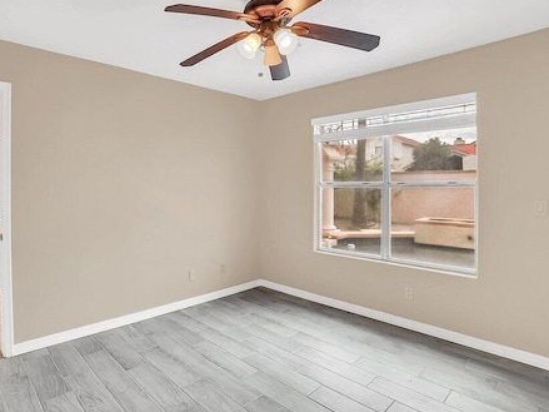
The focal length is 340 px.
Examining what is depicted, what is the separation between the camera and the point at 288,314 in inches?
151

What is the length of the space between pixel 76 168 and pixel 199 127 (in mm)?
1519

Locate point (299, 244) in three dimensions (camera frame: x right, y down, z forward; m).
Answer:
(0.29, 0.49, 4.42)

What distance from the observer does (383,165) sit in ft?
12.5

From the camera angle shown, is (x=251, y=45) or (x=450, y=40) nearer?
(x=251, y=45)

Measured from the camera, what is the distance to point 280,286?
15.2 feet

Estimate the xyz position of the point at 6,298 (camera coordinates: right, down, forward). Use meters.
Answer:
(-2.22, 0.77, 2.58)

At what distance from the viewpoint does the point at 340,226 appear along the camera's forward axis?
427 centimetres

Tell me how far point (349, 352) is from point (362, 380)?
0.41 meters

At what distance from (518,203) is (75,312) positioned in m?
3.96

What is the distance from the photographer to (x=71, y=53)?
2798 millimetres

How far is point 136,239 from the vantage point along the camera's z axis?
3436mm

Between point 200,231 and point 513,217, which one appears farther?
point 200,231

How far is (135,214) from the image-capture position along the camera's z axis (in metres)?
3.41

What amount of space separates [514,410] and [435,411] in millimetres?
503

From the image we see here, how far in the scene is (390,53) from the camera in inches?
123

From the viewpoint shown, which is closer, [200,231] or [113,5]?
[113,5]

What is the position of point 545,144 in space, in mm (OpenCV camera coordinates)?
(2074, -488, 2867)

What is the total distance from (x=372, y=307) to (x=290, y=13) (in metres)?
3.07

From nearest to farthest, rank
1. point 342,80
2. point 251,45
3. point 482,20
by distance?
point 251,45 < point 482,20 < point 342,80

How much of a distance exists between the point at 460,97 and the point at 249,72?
1989 millimetres

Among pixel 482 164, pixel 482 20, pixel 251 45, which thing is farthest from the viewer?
pixel 482 164

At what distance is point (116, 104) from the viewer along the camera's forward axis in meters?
3.18
